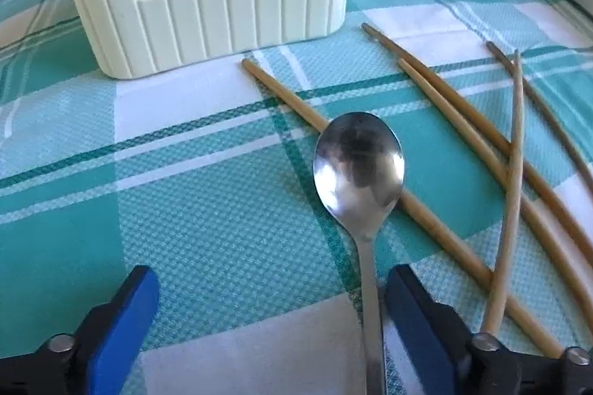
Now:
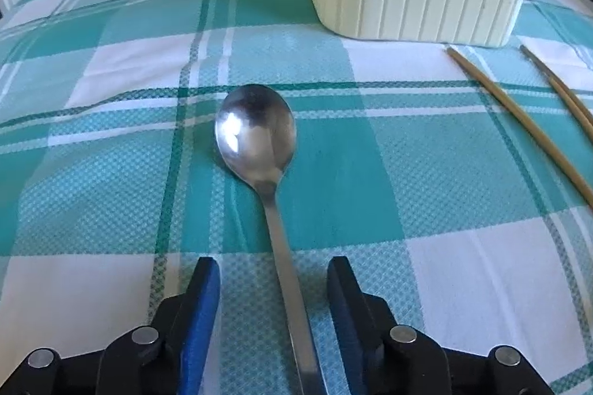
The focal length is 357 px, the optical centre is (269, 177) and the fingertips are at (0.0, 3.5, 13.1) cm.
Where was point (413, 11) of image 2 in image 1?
[186, 27]
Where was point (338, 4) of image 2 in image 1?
[99, 46]
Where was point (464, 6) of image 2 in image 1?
[256, 0]
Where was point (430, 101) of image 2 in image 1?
[200, 147]
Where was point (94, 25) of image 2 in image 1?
out of view
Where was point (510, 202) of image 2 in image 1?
[296, 279]
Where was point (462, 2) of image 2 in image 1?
out of view
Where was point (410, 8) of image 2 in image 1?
[181, 26]
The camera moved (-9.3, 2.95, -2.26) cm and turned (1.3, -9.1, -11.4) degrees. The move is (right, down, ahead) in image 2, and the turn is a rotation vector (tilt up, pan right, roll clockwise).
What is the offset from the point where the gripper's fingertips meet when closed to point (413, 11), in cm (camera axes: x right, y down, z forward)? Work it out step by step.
Match in image 1: (186, 27)
Lens distortion: too large to triangulate
Depth by eye ~ 20.0 cm
Right of the camera ~ 9.3 cm
Down from the camera ~ -10.8 cm
Offset = (right, down, depth) - fingertips = (9.3, -10.8, 20.0) - (0.0, 3.5, 13.1) = (9.3, -14.3, 6.9) cm
Between the fingers? no
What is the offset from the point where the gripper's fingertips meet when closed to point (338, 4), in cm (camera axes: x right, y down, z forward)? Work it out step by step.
Match in image 1: (99, 46)
Lens distortion: too large to triangulate
Depth by eye ~ 20.7 cm
Right of the camera ~ 4.4 cm
Down from the camera ~ -11.1 cm
Offset = (right, down, depth) - fingertips = (4.4, -11.1, 20.7) - (0.0, 3.5, 13.1) = (4.4, -14.6, 7.6) cm
Between the fingers? no
